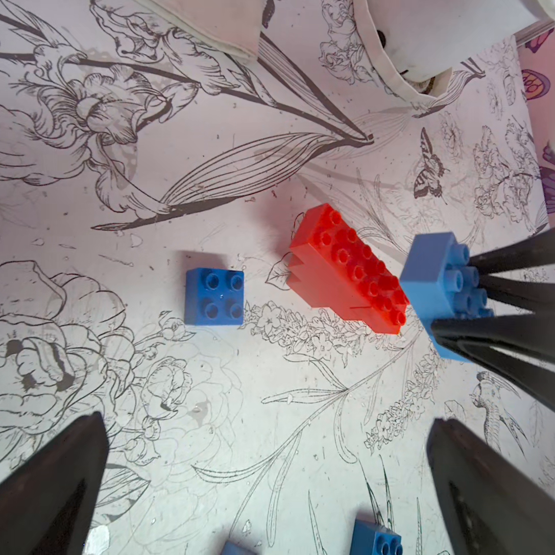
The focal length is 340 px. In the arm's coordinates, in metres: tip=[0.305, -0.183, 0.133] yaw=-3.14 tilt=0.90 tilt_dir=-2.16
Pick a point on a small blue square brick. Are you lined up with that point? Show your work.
Small blue square brick: at (216, 288)
Going straight down, the gripper lands at: (145, 385)
Gap right in the image: about 0.029 m
Gap up in the image: about 0.050 m
Image right, in the arm's axes = (cos(yaw), sin(yaw)) = (cos(-3.14), sin(-3.14)) = (-1.000, -0.002)
Image up, in the arm's axes = (-sin(yaw), cos(yaw)) = (0.002, -1.000)
Move = gap right * image right + gap up * image up = 0.029 * (-1.000, -0.002) + 0.050 * (0.002, -1.000) = (-0.029, -0.050) m
Target = tip + move = (0.305, -0.183) + (-0.029, -0.050) = (0.276, -0.233) m
Length of the move = sqrt((-0.029)^2 + (-0.050)^2) = 0.058 m
Lined up (within 0.02 m)? 0.058 >= 0.02, so no
